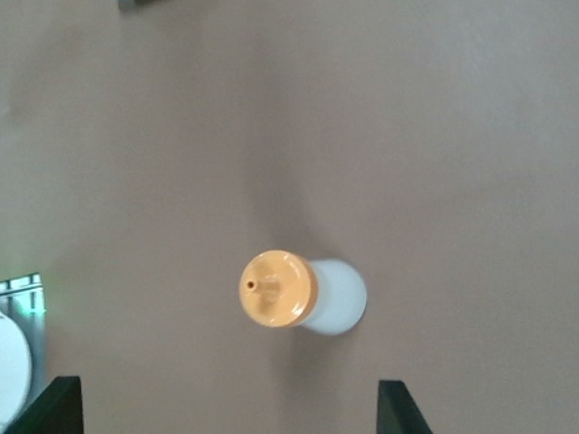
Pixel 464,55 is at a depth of 50 cm.
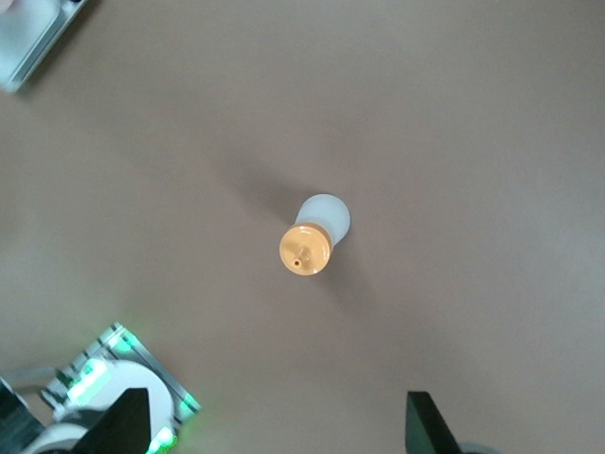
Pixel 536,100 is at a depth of 52 cm.
